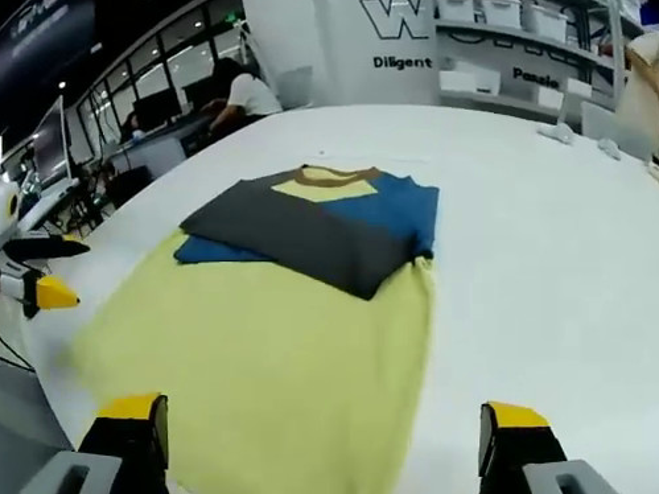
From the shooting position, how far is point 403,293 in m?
0.221

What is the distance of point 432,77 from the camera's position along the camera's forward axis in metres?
2.065

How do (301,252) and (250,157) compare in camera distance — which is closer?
(301,252)

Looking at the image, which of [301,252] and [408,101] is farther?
[408,101]

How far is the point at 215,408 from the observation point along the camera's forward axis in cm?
15.9

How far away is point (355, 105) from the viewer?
2457 mm

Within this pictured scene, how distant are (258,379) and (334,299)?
90 millimetres

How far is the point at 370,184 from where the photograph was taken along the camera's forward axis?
38.2 centimetres

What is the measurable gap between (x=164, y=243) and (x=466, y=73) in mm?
2125

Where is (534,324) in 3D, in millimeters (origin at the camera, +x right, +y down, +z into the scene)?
(165, 57, 174)

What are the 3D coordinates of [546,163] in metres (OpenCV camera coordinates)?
(0.443, -0.185, 0.428)

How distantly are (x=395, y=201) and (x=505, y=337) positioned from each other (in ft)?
0.689

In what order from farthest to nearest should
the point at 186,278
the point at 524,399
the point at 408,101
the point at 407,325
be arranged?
the point at 408,101, the point at 186,278, the point at 407,325, the point at 524,399

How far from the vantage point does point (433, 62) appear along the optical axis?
1.978 metres

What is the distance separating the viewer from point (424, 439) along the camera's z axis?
0.420ft

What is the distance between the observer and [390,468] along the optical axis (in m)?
0.117

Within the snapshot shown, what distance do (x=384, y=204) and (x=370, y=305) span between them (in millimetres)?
157

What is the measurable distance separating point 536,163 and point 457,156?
0.179 m

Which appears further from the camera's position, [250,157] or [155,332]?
[250,157]

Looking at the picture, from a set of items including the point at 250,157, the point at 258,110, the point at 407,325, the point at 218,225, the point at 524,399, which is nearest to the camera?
the point at 524,399

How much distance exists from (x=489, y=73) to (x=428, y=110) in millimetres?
1507

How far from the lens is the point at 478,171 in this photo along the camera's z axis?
399 mm

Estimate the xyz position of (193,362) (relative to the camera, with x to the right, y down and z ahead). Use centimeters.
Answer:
(-11.0, 9.2, 19.2)
